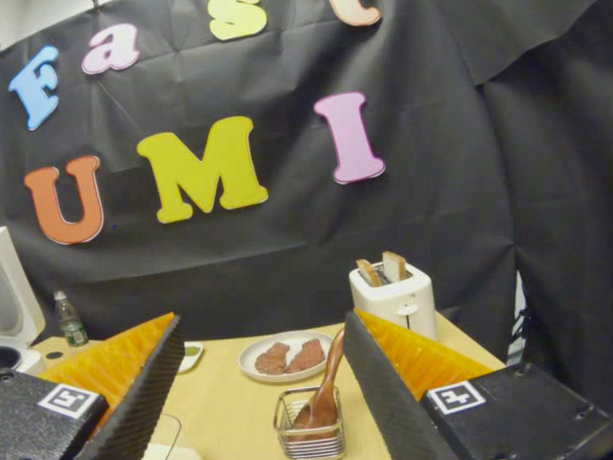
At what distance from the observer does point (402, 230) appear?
3.090ft

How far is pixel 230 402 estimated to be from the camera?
1.630 feet

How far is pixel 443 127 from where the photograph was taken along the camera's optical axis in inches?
35.70

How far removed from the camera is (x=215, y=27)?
0.853 metres

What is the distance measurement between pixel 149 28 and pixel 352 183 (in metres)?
0.926

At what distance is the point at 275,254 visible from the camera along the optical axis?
0.936 meters

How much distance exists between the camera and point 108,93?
0.819 m

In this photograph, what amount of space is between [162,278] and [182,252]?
114mm

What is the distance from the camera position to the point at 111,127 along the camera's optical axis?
2.720 feet

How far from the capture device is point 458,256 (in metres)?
0.948

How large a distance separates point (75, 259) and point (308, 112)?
35.94 inches

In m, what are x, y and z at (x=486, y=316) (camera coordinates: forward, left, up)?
(0.976, -0.640, -0.359)

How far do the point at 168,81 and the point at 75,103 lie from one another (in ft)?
1.128

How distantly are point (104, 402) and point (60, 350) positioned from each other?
0.957m

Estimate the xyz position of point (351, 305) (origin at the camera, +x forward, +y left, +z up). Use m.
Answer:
(0.959, -0.140, -0.261)

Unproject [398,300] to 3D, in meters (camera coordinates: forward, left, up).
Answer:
(0.528, -0.159, -0.138)

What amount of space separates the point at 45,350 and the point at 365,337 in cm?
101.5

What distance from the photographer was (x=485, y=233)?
931 mm
